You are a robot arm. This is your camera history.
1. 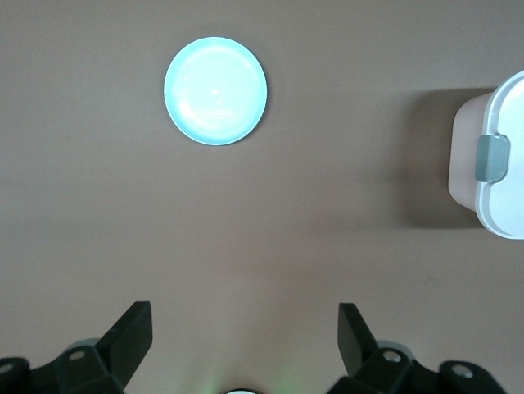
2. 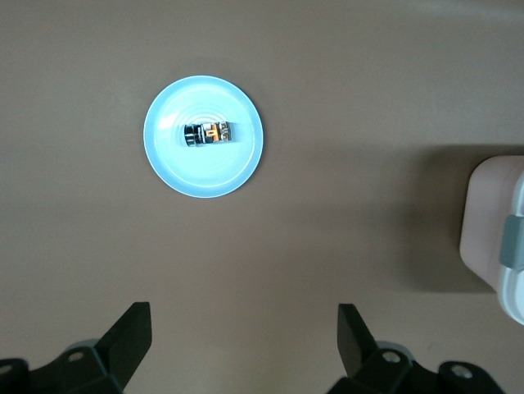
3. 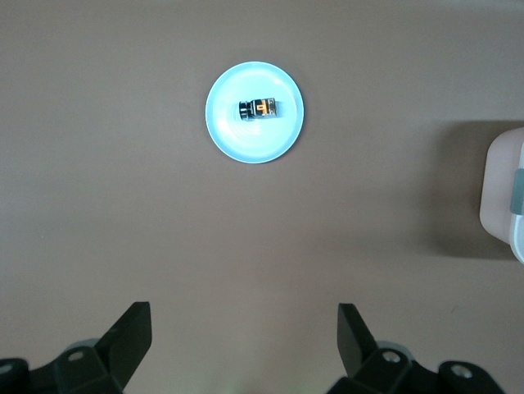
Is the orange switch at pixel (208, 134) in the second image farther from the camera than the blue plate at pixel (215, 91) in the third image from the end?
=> No.
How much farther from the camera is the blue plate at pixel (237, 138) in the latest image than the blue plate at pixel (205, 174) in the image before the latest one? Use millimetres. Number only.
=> 102
